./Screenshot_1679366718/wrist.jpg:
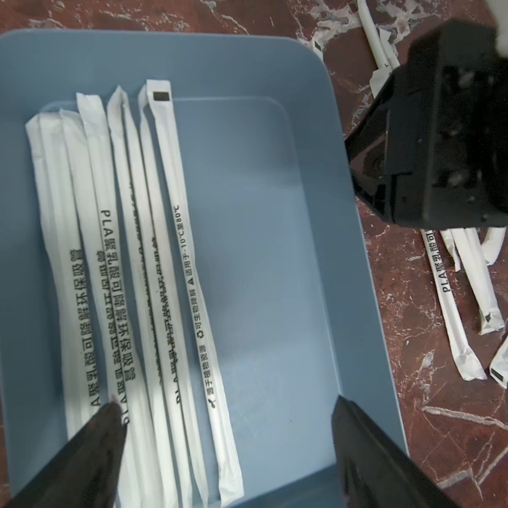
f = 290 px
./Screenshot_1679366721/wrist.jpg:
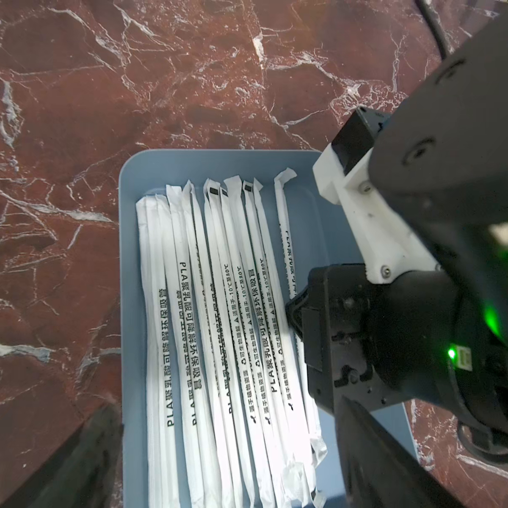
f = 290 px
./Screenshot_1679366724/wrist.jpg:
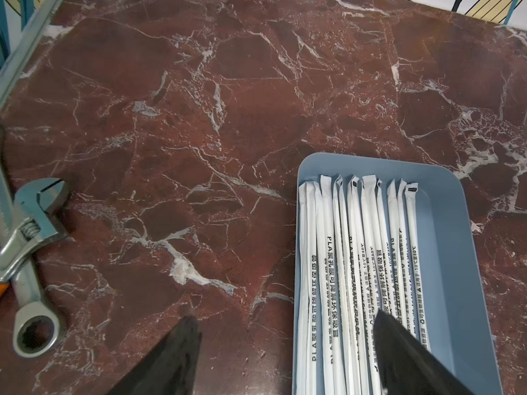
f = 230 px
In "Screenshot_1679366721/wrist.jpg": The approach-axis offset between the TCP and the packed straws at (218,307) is 120 millimetres.
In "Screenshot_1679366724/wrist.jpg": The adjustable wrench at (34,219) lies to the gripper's left.
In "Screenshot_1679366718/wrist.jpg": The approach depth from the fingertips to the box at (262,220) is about 118 millimetres.
